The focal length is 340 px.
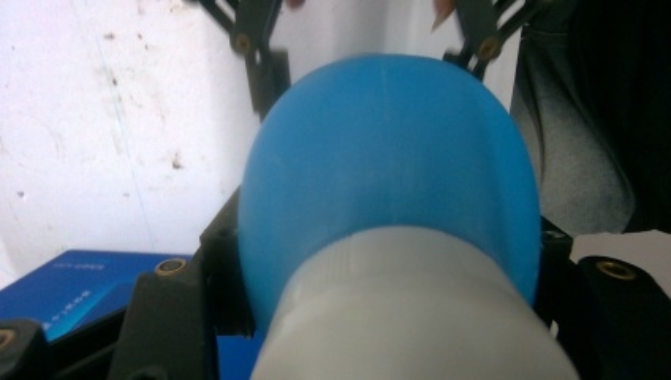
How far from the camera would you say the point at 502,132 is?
8.7 cm

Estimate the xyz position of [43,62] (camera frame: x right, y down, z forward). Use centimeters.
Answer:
(-22.2, -9.7, 25.9)

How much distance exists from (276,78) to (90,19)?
0.699ft

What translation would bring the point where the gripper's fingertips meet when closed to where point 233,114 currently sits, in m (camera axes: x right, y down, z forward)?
(-0.088, -0.065, 0.148)

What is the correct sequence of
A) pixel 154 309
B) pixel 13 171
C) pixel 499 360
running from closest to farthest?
pixel 499 360, pixel 154 309, pixel 13 171

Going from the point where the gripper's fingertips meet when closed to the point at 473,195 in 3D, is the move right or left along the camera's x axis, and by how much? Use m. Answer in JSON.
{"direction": "right", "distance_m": 0.023}

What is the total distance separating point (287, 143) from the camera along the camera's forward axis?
86 mm

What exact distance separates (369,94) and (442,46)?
0.175 metres

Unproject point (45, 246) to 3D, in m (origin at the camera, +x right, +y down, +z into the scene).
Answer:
(-0.276, 0.053, 0.324)

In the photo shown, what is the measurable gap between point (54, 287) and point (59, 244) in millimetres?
72

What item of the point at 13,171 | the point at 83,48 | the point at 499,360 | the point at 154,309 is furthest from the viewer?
the point at 13,171

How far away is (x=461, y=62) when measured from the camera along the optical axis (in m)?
0.109

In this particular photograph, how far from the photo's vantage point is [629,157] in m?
0.307

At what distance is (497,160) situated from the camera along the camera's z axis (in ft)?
0.277

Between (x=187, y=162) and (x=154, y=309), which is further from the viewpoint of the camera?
(x=187, y=162)

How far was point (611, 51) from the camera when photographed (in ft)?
0.928

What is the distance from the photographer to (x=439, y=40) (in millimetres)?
230

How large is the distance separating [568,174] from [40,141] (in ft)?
1.582

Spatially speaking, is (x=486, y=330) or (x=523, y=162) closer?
(x=486, y=330)

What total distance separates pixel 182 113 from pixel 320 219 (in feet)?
0.743

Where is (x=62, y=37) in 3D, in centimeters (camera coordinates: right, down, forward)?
(-20.1, -11.3, 25.1)

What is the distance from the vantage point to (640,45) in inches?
10.37

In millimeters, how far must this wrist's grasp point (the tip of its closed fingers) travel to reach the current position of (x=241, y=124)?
181

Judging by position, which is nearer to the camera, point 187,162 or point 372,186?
point 372,186

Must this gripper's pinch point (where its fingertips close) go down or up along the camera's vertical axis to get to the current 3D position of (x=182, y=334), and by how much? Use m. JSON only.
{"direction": "down", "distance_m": 0.020}

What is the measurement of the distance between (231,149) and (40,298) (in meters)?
0.180

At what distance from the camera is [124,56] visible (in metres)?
0.252
